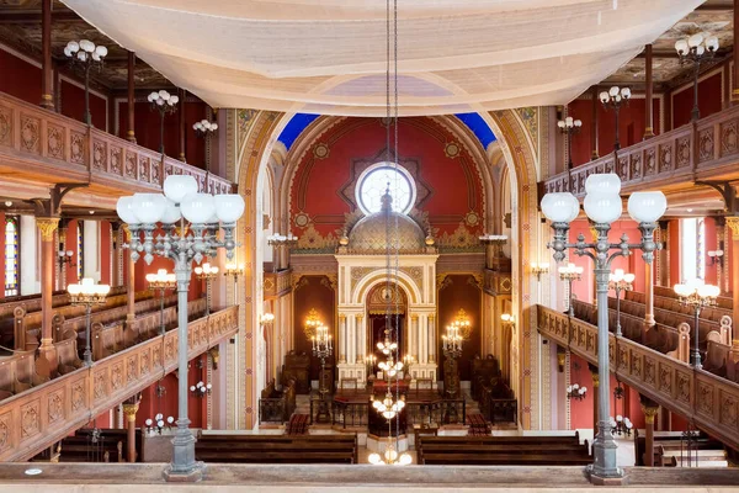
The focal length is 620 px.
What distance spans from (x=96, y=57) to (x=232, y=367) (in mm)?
10857

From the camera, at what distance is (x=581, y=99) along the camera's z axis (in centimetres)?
1878

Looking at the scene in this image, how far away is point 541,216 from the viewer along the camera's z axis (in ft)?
61.2

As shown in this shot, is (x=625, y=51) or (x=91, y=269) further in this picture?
(x=91, y=269)

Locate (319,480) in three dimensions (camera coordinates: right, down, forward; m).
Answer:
(-0.33, 1.52, 4.03)

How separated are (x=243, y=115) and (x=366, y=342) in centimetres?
968

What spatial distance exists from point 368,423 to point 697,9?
45.9 feet

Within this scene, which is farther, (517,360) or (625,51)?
(517,360)

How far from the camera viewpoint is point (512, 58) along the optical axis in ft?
31.4

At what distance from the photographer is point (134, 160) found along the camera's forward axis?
1230 centimetres

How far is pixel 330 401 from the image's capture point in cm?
2136

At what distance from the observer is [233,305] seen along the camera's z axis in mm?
18891

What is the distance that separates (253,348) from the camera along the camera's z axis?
754 inches

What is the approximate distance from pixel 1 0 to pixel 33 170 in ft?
17.0

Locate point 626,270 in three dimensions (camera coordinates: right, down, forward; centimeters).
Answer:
(851, 80, 2048)

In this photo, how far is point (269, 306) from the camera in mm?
23172

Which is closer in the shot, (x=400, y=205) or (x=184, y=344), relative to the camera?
(x=184, y=344)

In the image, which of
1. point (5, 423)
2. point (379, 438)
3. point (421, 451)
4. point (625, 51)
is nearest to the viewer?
point (5, 423)

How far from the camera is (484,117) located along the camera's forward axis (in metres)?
18.5

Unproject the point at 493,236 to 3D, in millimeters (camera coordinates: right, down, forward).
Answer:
(4531, -383, 22625)

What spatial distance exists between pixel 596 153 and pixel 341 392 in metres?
12.0

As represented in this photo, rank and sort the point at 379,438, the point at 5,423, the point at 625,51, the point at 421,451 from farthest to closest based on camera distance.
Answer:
the point at 379,438 > the point at 421,451 > the point at 625,51 > the point at 5,423

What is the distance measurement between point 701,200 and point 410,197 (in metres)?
13.7
